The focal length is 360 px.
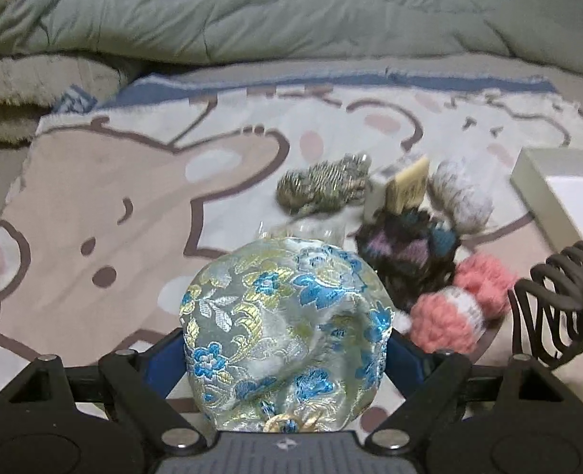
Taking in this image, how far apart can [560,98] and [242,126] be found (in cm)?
60.3

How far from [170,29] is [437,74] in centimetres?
47.2

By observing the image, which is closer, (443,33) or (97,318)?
(97,318)

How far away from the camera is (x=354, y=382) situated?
0.113 m

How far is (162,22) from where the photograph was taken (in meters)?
0.484

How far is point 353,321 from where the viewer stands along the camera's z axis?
0.382 feet

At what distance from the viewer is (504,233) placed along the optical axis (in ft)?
1.064

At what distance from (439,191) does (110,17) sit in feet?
1.803

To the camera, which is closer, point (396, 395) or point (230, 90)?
point (396, 395)

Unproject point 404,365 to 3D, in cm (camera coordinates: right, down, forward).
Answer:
(3.8, 4.3, 11.0)

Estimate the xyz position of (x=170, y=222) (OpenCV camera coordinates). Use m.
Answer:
(-0.119, -0.015, 0.337)

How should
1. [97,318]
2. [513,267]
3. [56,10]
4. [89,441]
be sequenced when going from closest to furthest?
[89,441] → [97,318] → [513,267] → [56,10]

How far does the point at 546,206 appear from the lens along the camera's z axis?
31.6 cm

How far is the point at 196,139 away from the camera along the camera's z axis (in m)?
0.415

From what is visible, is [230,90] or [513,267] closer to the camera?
[513,267]

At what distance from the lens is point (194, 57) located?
0.556m

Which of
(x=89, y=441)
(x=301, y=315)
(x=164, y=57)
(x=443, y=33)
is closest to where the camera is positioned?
(x=89, y=441)

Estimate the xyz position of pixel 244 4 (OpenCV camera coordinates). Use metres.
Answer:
(-0.082, -0.427, 0.547)

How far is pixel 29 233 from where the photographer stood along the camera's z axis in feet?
1.015

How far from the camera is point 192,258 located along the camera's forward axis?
0.308 meters

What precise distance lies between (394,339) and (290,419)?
4.6 centimetres

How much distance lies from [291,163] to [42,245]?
0.286 m

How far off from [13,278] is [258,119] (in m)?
0.339
